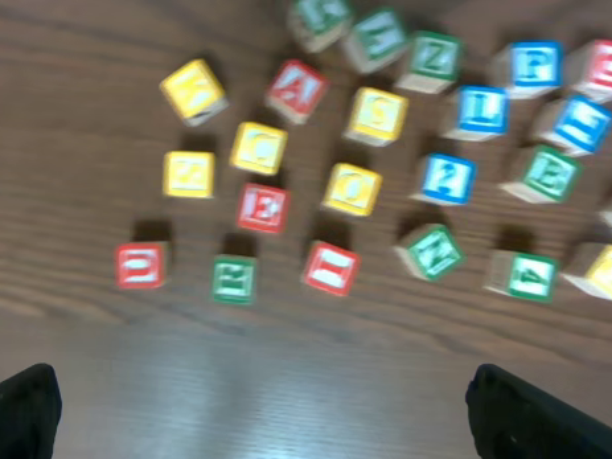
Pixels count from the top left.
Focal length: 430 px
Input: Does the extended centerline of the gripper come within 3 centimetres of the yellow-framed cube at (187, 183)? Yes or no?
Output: no
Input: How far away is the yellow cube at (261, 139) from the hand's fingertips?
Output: The yellow cube at (261, 139) is 22.1 centimetres away.
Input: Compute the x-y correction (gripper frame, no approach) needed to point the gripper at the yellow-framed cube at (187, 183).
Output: Move 5.0 centimetres to the left and 2.4 centimetres down.
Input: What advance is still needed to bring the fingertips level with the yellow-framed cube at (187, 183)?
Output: Roughly 21.1 centimetres ahead of the tips.
